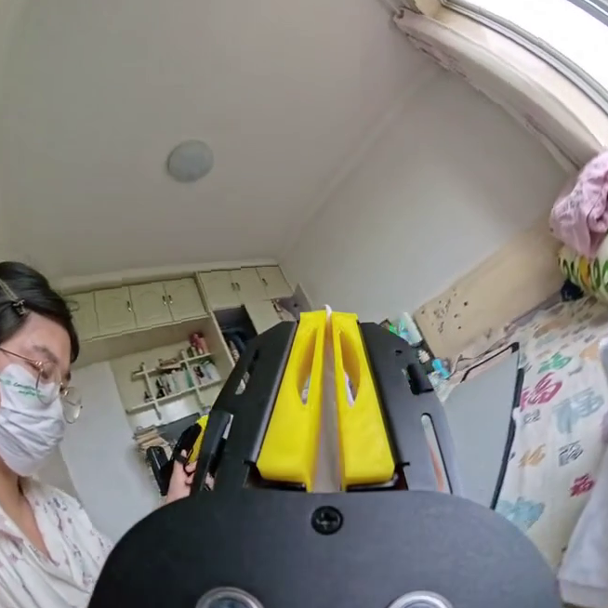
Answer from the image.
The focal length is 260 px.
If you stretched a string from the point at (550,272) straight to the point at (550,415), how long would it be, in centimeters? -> In the real scene, the point at (550,272) and the point at (550,415) are separated by 189.6 centimeters, point to point.
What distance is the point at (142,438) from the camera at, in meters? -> The point at (142,438) lies at roughly 2.334 meters from the camera.
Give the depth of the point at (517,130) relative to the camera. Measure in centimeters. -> Seen from the camera, the point at (517,130) lies at a depth of 161.8 centimeters.
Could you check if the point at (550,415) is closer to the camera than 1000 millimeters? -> yes
